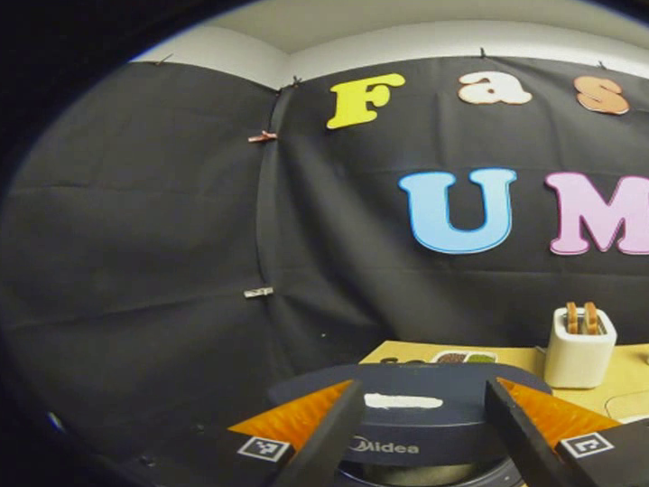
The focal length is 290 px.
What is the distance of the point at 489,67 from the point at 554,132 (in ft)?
1.154

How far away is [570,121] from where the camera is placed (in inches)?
21.89

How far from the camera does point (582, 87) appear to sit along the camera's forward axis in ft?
1.689

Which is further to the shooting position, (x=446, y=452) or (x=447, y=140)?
(x=447, y=140)

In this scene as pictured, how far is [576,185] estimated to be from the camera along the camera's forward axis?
22.13 inches

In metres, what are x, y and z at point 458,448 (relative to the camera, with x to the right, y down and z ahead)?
(0.062, 0.127, 0.107)

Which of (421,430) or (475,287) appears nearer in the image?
(421,430)

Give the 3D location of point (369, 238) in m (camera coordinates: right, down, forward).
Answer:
(0.138, -0.019, 0.884)

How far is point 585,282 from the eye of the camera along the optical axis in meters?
0.557

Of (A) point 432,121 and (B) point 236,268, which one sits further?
(B) point 236,268

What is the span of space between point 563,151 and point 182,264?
122.8 cm

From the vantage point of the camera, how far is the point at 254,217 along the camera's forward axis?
1.146 metres

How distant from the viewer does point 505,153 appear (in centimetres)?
67.7

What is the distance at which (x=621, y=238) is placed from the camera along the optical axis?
0.491 m

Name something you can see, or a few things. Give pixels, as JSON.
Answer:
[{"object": "dark rice cooker", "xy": [421, 482]}]

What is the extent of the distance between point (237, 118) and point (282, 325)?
0.934 meters

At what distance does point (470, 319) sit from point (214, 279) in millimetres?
862

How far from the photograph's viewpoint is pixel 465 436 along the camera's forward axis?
0.108 metres
